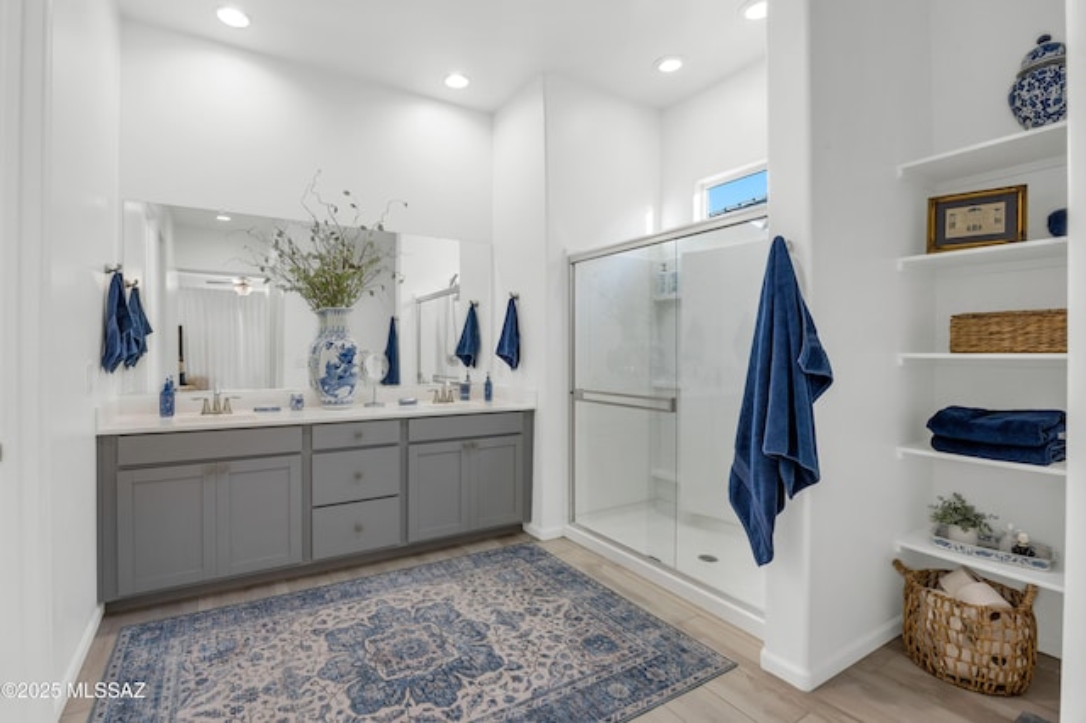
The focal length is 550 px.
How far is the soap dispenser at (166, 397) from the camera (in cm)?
279.9
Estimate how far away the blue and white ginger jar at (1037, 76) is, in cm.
197.6
